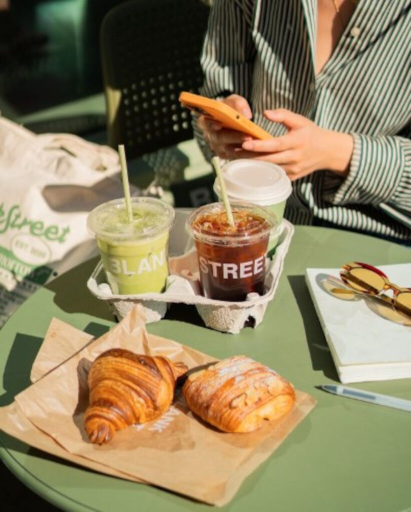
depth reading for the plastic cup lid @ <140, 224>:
1.32 m
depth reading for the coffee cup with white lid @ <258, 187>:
1.37 m
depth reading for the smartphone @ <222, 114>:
1.38 m
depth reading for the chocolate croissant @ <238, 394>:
1.15 m
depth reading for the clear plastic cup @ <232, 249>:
1.28 m
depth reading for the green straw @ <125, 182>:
1.29 m
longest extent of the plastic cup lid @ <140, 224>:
0.10 m
